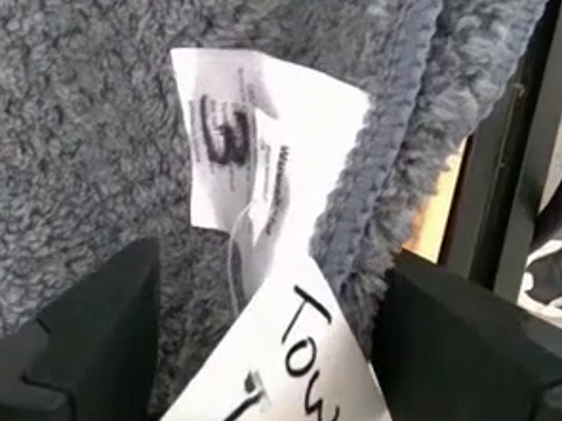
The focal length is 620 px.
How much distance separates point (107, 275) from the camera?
0.087 metres

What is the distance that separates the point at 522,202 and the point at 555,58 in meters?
0.033

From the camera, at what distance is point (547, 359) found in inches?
2.71

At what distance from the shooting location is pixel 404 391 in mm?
93

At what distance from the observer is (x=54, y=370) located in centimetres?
6.0

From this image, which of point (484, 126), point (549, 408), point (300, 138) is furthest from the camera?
point (484, 126)

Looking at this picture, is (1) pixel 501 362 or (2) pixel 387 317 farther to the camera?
(2) pixel 387 317

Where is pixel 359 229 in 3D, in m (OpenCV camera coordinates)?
(0.011, 0.003, 0.094)

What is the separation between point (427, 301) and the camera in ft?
0.279

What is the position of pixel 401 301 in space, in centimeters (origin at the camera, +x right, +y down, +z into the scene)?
(1.7, 1.3, 9.2)

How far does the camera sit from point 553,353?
0.070m

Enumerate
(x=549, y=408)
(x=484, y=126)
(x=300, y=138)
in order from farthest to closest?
(x=484, y=126) > (x=300, y=138) > (x=549, y=408)

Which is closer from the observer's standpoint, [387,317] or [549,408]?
[549,408]

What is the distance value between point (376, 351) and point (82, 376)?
53 mm

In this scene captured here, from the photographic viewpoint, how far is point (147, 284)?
0.295 ft

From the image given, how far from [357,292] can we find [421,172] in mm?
21

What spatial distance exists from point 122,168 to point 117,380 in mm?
56

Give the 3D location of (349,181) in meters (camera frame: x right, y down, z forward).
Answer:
(0.010, -0.004, 0.094)

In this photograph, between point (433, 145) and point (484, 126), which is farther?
point (484, 126)

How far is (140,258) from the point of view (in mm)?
94

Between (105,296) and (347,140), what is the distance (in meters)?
0.042

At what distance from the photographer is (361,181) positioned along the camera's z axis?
94mm
